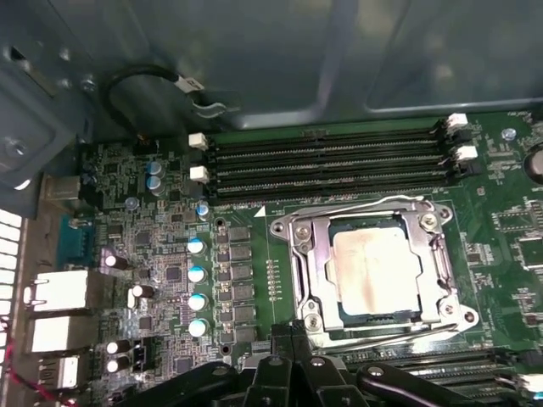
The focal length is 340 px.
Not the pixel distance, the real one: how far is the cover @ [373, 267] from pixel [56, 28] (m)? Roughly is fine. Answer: Approx. 0.17 m.
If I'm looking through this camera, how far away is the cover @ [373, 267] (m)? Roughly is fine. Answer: Approx. 0.17 m.
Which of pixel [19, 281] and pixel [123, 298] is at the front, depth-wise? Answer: Pixel [19, 281].
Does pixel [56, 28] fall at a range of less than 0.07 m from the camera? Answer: No.
